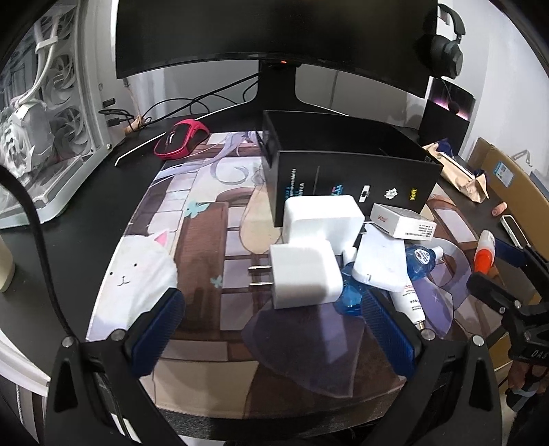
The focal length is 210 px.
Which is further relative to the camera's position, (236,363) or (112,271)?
(112,271)

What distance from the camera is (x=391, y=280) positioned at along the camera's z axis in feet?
0.379

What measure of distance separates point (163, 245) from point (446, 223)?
12.76 inches

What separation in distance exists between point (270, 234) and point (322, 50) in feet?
1.040

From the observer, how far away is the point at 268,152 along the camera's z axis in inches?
7.42

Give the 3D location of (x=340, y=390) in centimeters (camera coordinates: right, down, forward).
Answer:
(4.0, 9.8, 9.4)

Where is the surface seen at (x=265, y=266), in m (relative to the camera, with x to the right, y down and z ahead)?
(-0.006, 0.029, 0.158)

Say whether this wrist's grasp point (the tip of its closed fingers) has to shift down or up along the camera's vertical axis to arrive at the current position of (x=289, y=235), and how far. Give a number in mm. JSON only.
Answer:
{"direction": "up", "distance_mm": 30}

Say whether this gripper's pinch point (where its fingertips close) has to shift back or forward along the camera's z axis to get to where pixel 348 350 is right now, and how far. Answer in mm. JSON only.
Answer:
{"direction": "back", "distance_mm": 18}

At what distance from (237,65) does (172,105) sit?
215mm

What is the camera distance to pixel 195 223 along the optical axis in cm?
18.7

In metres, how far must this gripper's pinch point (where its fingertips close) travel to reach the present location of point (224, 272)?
0.042

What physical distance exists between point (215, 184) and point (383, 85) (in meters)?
0.573

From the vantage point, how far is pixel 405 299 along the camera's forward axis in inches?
4.71

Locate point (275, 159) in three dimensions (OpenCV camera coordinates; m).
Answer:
(0.002, -0.051, 0.152)

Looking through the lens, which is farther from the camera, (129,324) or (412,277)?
(412,277)

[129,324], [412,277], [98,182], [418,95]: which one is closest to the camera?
[129,324]

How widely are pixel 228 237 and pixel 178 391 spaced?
12.8 cm

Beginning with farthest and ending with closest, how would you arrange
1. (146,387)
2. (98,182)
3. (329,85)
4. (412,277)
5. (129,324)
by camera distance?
1. (329,85)
2. (98,182)
3. (412,277)
4. (129,324)
5. (146,387)

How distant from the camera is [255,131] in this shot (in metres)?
0.345

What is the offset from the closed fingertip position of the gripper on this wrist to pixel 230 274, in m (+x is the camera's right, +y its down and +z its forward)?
(-0.031, 0.000, 0.021)

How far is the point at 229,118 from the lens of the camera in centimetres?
40.9

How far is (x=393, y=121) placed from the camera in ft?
1.767

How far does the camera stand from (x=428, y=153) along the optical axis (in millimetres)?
174

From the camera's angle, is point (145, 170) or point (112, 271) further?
point (145, 170)

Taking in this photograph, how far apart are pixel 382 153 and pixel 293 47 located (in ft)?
0.725

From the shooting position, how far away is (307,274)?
123 mm
